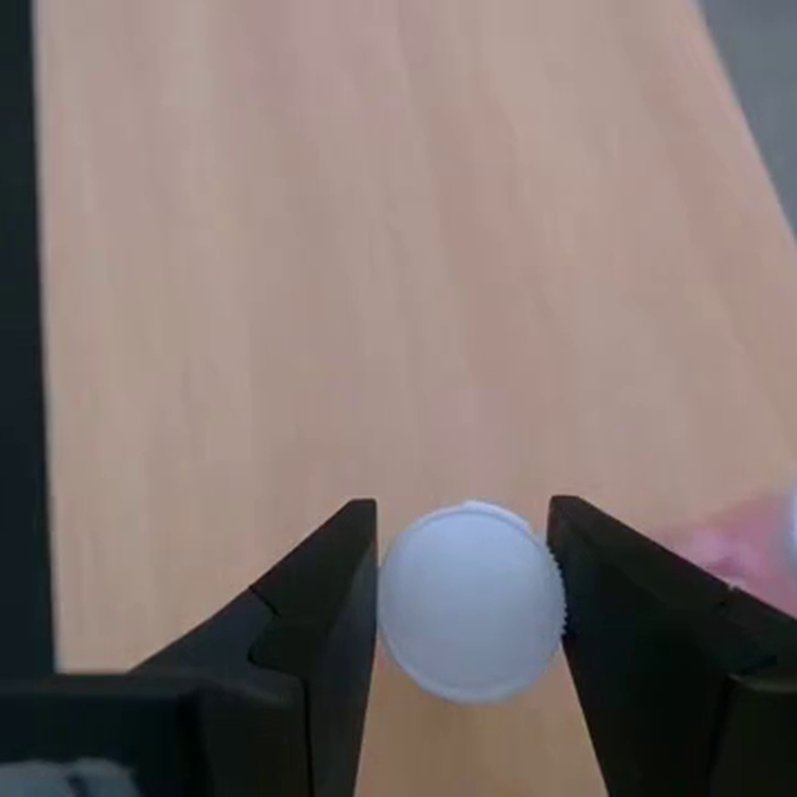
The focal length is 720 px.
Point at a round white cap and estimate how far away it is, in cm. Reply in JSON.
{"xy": [470, 603], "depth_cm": 9.4}
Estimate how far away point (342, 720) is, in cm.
7.3
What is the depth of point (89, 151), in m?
0.192
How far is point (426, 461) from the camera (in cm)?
16.8
